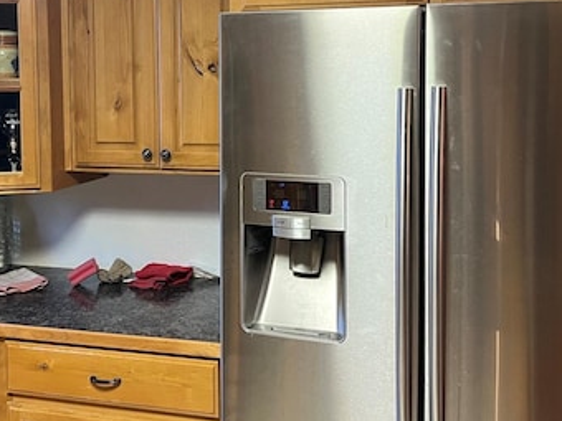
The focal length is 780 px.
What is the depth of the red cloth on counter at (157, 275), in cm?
251.4
